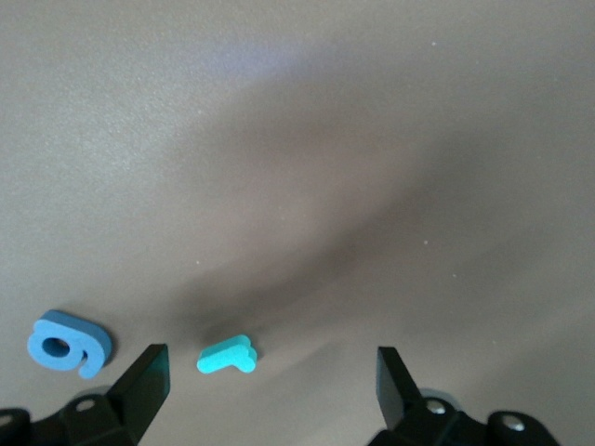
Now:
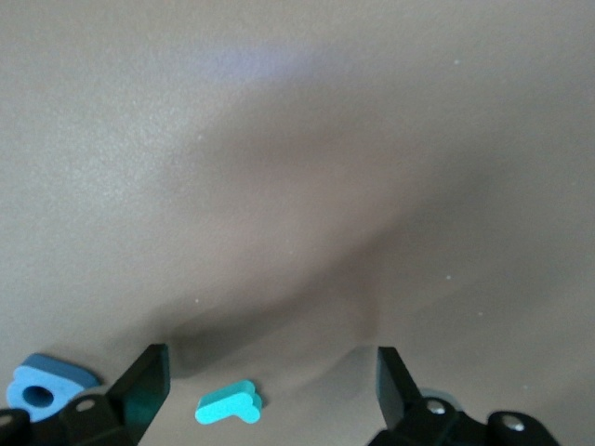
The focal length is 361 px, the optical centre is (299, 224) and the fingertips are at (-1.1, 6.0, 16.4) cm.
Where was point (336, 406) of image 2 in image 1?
[325, 359]
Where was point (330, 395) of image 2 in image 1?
[319, 349]
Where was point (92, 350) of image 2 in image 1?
[103, 307]
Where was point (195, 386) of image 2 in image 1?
[196, 341]
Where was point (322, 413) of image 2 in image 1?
[312, 367]
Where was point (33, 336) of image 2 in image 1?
[50, 294]
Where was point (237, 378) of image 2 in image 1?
[234, 332]
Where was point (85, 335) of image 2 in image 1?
[96, 294]
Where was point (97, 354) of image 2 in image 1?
[107, 311]
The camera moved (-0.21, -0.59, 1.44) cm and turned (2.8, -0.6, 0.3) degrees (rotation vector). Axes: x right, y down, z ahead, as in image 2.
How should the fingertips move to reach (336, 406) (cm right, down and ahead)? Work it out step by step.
Match in image 1: (325, 359)
Lens distortion: small
Without the rotation = (325, 359) rotated by (-2.8, 0.6, -0.3) degrees = (330, 379)
Shift in y = 379 - 406 = -27 px
Pixels from centre = 379 - 224 = 155 px
Depth = (focal length · move down - pixels from centre · move ahead) / shift = (361 · (-0.59) - 155 · 1.44) / (-27) = (-212.99 - 223.2) / (-27) = -436.19 / (-27) = 16.2 cm
Right of the camera = (x - centre x) · depth / focal length = (336 - 299) · 16.2 / 361 = 1.7 cm
Down from the camera = (y - centre y) · depth / focal length = (406 - 224) · 16.2 / 361 = 8.2 cm
From the fingertips = (right, down, depth) - fingertips = (1.7, 8.2, 16.2) - (-1.1, 6.0, 16.4) = (2.8, 2.2, -0.2) cm
Between the fingers? no
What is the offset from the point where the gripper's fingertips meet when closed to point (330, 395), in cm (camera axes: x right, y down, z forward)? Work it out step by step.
Match in image 1: (319, 349)
Lens distortion: small
Without the rotation = (319, 349) rotated by (-2.8, 0.6, -0.3) degrees = (324, 369)
Shift in y = 369 - 395 = -26 px
Pixels from centre = 369 - 224 = 145 px
Depth = (focal length · move down - pixels from centre · move ahead) / shift = (361 · (-0.59) - 145 · 1.44) / (-26) = (-212.99 - 208.8) / (-26) = -421.79 / (-26) = 16.2 cm
Right of the camera = (x - centre x) · depth / focal length = (330 - 299) · 16.2 / 361 = 1.4 cm
Down from the camera = (y - centre y) · depth / focal length = (395 - 224) · 16.2 / 361 = 7.7 cm
From the fingertips = (right, down, depth) - fingertips = (1.4, 7.7, 16.2) - (-1.1, 6.0, 16.4) = (2.5, 1.7, -0.2) cm
Between the fingers? maybe
